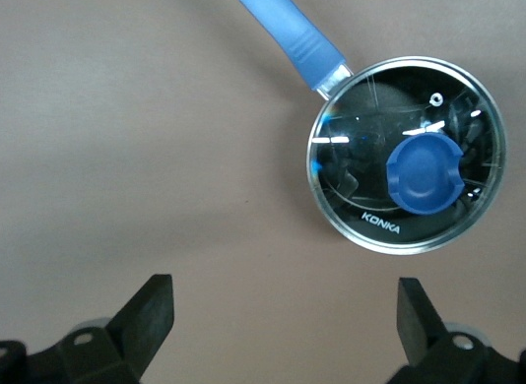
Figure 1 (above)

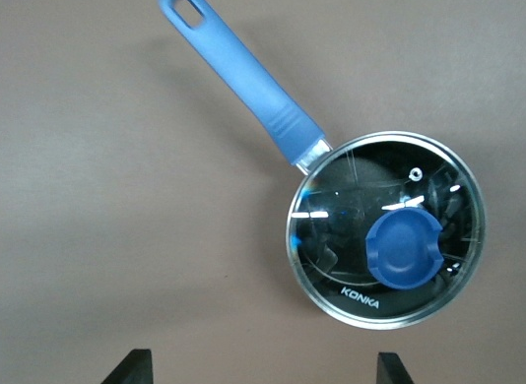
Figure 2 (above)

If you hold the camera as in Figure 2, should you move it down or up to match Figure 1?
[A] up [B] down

[B] down

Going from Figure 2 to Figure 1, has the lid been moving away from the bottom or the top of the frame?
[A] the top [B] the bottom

[B] the bottom

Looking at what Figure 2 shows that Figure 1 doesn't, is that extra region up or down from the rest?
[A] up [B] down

[A] up

